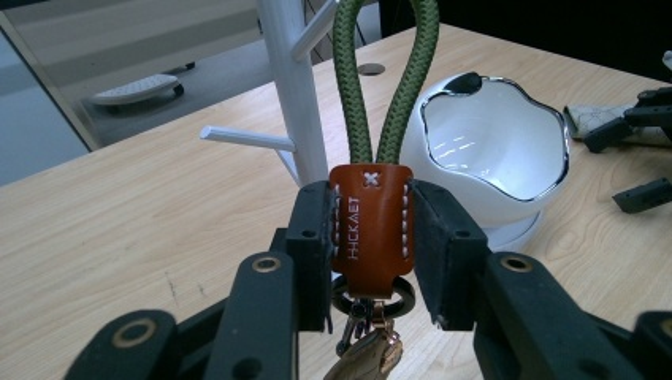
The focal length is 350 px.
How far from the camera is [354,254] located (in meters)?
0.096

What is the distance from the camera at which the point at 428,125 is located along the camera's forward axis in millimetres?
312

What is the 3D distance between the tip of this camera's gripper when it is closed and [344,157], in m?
0.291

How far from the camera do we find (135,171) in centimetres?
41.2

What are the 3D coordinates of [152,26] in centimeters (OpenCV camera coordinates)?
(-67.8, -60.8, 126.2)

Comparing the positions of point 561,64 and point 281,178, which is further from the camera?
point 561,64

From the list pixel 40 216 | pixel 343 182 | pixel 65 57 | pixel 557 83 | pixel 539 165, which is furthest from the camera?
pixel 65 57

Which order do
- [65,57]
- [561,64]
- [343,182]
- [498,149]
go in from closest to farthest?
[343,182], [498,149], [561,64], [65,57]

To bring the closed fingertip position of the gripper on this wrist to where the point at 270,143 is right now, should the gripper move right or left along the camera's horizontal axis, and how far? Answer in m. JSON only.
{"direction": "left", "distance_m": 0.044}

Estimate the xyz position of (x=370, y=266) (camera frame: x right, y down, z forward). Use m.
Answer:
(0.009, 0.021, 0.095)

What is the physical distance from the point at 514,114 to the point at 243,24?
140.7 centimetres

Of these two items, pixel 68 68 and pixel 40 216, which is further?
pixel 68 68

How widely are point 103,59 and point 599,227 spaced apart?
1511 millimetres

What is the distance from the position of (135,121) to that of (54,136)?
0.600m

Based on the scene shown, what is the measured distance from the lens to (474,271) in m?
0.077

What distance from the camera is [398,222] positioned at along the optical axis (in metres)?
0.097

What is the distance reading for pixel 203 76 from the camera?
2.152 metres

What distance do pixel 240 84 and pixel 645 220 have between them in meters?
2.017

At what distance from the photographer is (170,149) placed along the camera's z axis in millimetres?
441

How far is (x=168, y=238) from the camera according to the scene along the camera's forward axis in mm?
329

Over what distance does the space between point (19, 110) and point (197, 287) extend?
132.4 centimetres

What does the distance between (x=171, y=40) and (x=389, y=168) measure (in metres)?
1.502

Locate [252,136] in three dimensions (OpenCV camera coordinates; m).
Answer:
(-0.041, -0.026, 0.170)

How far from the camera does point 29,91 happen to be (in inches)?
44.98

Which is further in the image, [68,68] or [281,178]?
[68,68]

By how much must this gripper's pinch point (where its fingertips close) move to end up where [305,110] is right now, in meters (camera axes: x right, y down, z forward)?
(-0.025, -0.048, 0.061)

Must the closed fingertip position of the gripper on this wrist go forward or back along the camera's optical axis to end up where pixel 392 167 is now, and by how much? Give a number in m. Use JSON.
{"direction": "back", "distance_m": 0.017}
